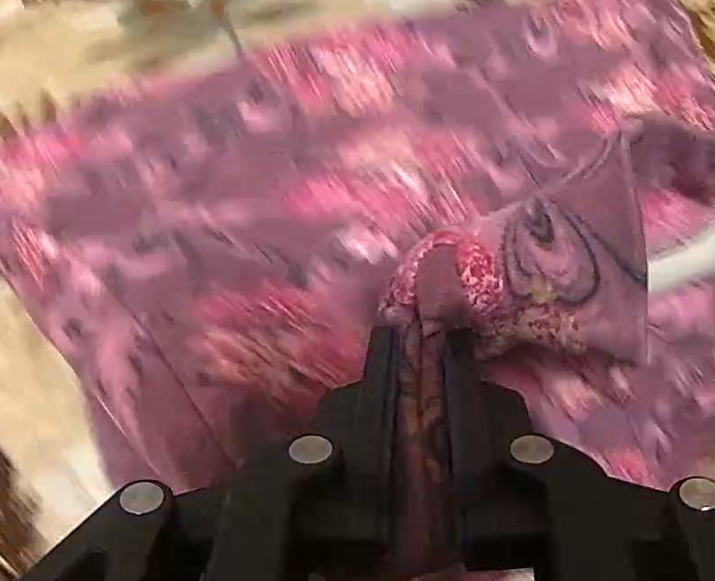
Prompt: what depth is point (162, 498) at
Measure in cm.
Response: The depth is 7.0 centimetres.

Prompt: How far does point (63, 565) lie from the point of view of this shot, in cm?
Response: The depth is 5.8 centimetres.

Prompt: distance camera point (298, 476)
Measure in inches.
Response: Maybe 2.9 inches.

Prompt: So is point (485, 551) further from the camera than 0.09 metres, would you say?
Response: No.

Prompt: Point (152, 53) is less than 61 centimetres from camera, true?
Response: Yes.

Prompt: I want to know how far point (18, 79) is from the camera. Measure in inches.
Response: Maybe 10.2 inches.

